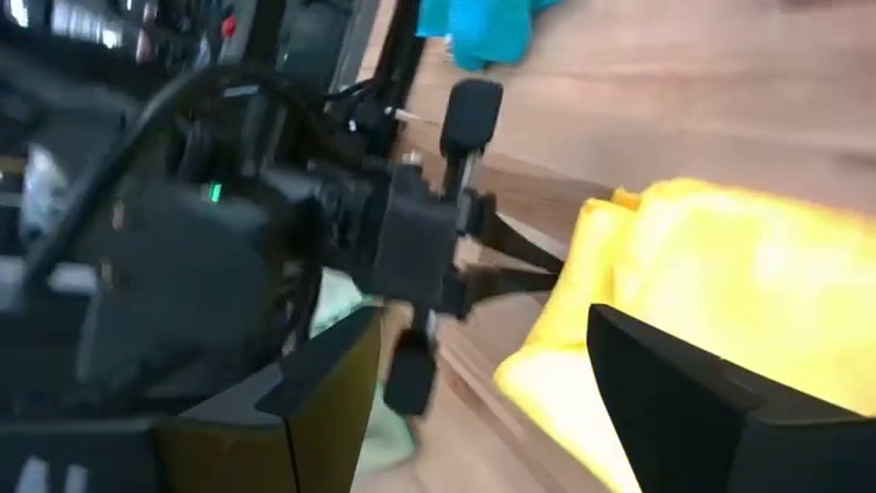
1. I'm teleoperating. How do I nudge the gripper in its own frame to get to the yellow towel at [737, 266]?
4.7in right, 0.8in down, 3.3in forward
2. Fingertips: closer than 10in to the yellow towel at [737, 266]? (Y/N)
Y
